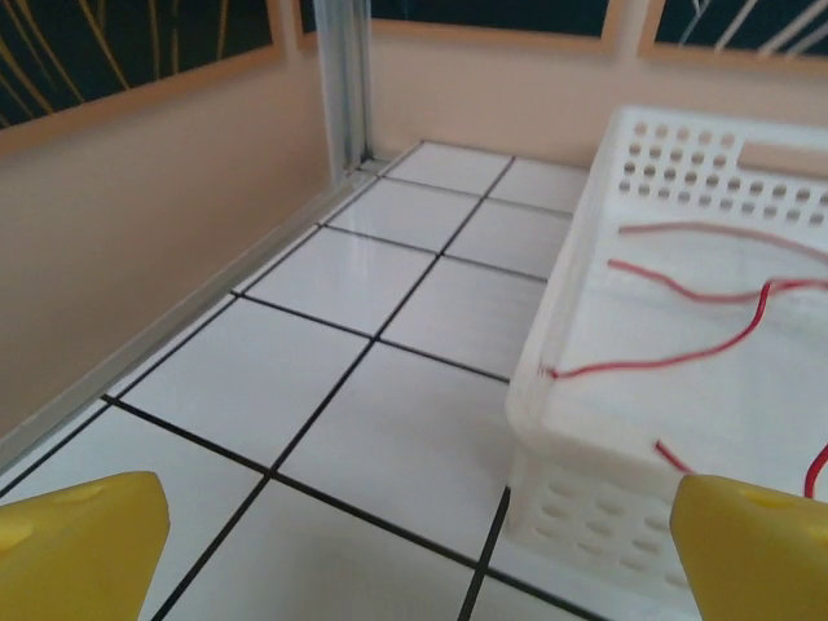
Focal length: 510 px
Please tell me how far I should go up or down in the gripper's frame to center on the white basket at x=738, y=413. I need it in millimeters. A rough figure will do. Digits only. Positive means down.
84

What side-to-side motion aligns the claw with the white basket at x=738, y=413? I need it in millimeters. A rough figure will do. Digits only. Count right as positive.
160

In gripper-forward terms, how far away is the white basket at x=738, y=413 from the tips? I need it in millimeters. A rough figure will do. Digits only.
136

